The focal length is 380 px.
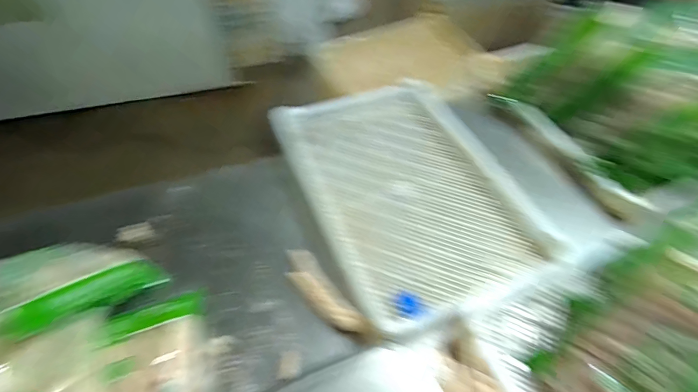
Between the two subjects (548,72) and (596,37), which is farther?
(548,72)

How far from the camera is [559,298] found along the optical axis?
66.0 cm

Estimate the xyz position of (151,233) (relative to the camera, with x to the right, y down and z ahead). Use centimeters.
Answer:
(-39.1, 7.3, 75.7)

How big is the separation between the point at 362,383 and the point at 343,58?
4.152 ft

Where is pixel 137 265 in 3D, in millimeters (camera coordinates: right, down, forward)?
(-356, 118, 644)

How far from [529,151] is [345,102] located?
463mm

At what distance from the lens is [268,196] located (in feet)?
2.801

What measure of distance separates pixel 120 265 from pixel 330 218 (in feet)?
1.201

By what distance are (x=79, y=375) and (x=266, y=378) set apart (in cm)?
24.5

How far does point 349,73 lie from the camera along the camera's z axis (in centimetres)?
146.1

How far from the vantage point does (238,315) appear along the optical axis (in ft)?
2.193

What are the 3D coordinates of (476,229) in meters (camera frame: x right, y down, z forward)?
(0.271, 0.071, 0.812)

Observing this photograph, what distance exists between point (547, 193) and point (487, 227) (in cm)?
14.1

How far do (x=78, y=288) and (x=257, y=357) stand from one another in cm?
27.5

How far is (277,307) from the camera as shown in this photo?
2.215 feet

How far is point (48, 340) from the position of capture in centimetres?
46.3

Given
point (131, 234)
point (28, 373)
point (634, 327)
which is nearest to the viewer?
point (28, 373)

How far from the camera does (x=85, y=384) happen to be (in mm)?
484

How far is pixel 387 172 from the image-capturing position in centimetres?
90.8

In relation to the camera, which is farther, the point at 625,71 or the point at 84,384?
the point at 625,71

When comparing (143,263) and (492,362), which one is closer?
(492,362)

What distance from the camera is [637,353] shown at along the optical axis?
51.2 cm

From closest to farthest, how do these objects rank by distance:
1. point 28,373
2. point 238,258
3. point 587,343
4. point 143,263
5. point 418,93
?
point 28,373, point 587,343, point 143,263, point 238,258, point 418,93
